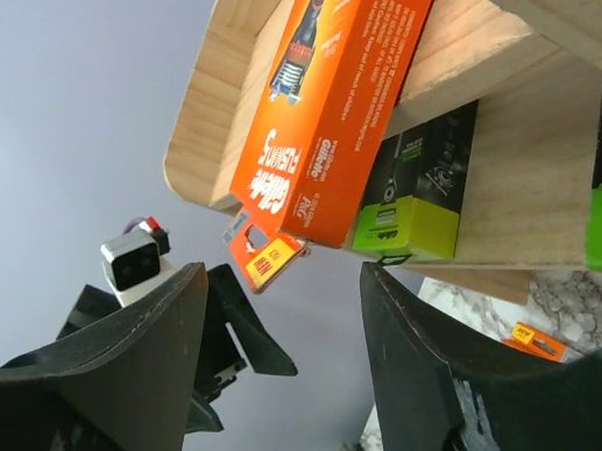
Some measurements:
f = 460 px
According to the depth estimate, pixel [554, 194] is three hundred forty millimetres from the camera.
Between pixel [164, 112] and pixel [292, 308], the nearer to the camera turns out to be pixel [164, 112].
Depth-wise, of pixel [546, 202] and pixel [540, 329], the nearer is pixel [546, 202].
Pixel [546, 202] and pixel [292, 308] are five hundred millimetres apart.
